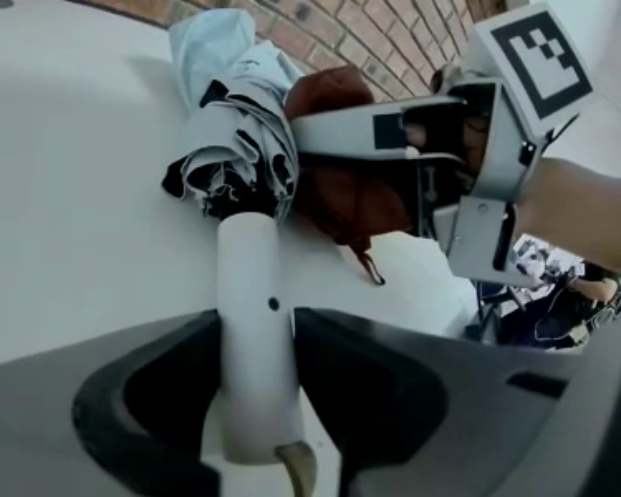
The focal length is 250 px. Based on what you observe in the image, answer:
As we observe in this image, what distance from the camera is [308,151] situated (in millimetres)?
150

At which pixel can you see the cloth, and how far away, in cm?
(350, 186), 15.7 cm

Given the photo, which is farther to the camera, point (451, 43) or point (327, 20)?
point (451, 43)

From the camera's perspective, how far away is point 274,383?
0.318 ft

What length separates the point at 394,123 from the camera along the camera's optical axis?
12.5cm

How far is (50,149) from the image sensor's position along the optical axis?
3.82 inches

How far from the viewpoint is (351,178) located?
156 mm

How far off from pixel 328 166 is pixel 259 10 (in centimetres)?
44.0

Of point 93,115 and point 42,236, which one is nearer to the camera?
point 42,236

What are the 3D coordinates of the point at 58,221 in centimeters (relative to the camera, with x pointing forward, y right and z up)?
(9.2, -13.0, 0.6)

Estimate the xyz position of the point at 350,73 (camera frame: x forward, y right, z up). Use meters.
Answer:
(0.139, 0.031, 0.111)

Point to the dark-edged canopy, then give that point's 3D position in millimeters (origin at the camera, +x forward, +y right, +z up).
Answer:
(231,115), at (123, -44, 75)

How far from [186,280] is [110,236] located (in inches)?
1.97

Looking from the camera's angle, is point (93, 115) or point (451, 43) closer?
point (93, 115)

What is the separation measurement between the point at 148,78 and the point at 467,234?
0.323 m

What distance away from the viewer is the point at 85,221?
103mm

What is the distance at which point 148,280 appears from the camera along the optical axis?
118 mm

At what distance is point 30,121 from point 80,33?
0.648 feet

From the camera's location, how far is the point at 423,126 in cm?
12.8
